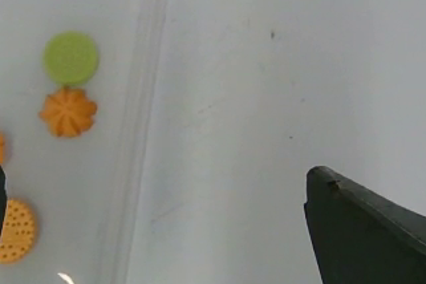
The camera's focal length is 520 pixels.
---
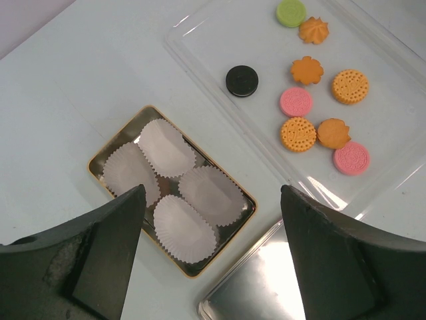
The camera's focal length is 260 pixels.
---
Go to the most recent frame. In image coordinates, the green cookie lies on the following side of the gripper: right.
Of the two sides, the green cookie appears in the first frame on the left.
